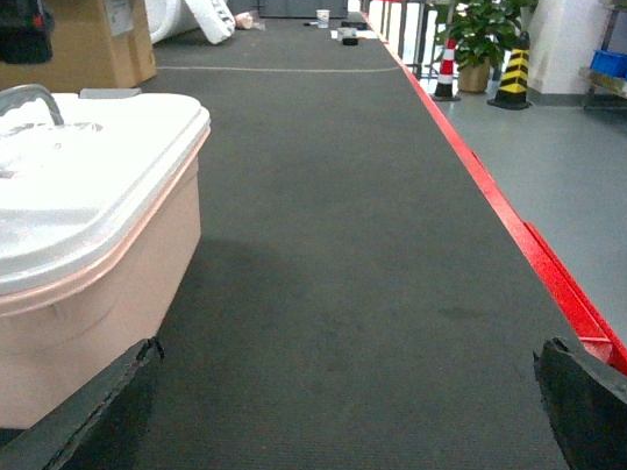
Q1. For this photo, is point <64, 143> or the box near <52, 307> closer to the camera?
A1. box near <52, 307>

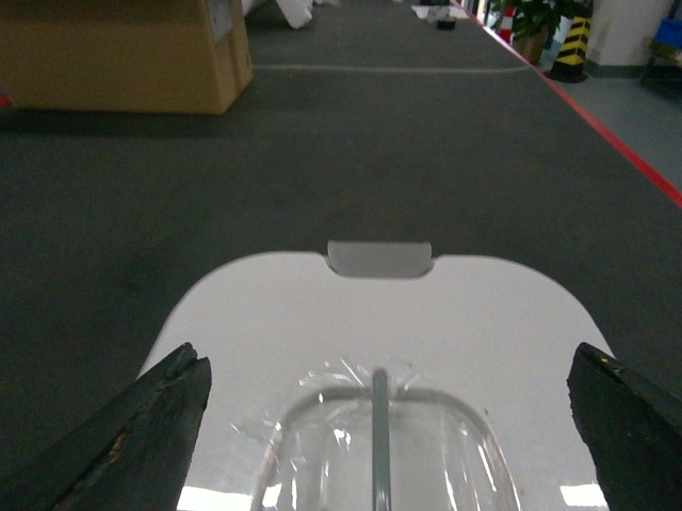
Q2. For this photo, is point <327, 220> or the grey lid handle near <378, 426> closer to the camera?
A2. grey lid handle near <378, 426>

